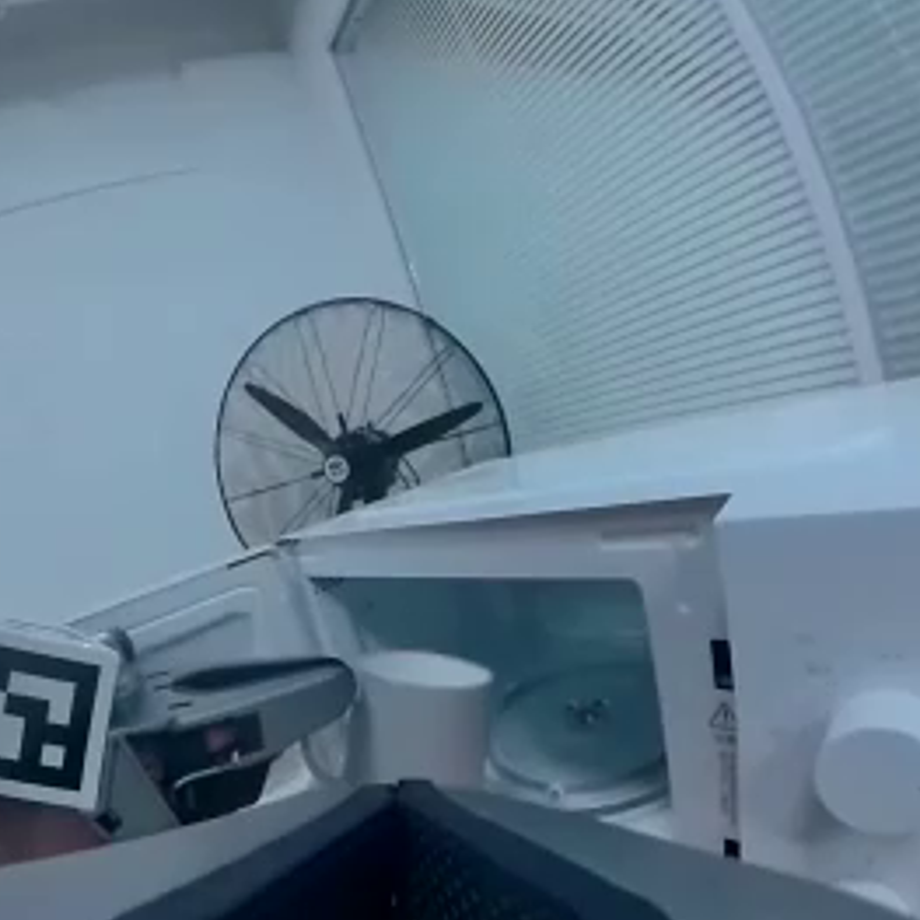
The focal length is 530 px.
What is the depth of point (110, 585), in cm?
140.7
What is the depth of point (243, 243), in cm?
149.8
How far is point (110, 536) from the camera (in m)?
1.405
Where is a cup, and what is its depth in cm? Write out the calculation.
Position in the image: (418, 711)
Endpoints: (355, 715), (488, 720)
Apparent span = sqrt((488 - 355)**2 + (720 - 715)**2) = 133 px
Physical span ~ 7.2 cm
Distance = focal length * physical span / apparent span = 530 * 7.2 / 133 = 28.7 cm
